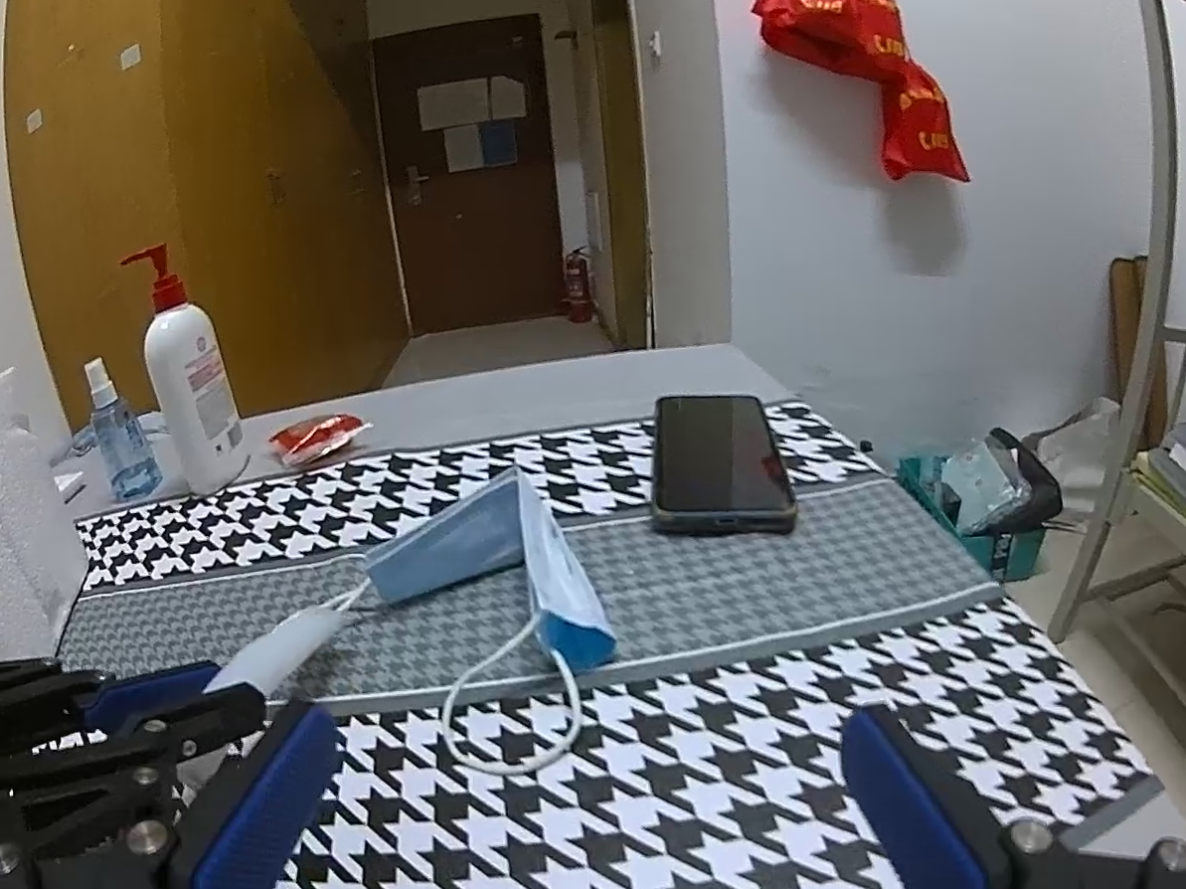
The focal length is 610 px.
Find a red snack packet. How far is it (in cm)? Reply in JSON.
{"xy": [300, 444], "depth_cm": 41.5}
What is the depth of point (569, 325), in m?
3.629
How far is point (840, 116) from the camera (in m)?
1.049
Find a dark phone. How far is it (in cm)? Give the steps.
Location: (721, 479)
Edge pixels: (654, 465), (782, 465)
Apparent span = 782 - 654 = 128 px
Real span ≈ 7.6 cm
Distance from the camera = focal length × real span / apparent span = 610 × 7.6 / 128 = 36.2 cm
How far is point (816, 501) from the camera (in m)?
0.331
